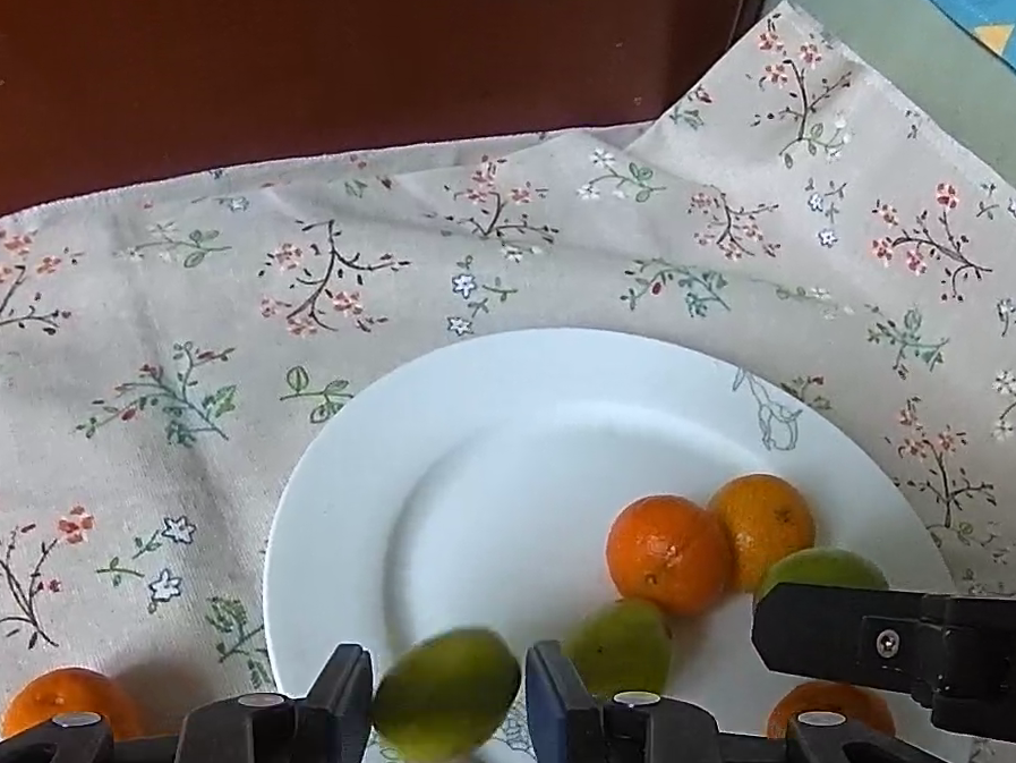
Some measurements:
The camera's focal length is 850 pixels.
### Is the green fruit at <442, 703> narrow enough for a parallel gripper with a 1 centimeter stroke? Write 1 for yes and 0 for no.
0

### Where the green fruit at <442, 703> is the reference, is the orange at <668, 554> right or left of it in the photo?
right

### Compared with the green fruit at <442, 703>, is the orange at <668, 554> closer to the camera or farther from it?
farther

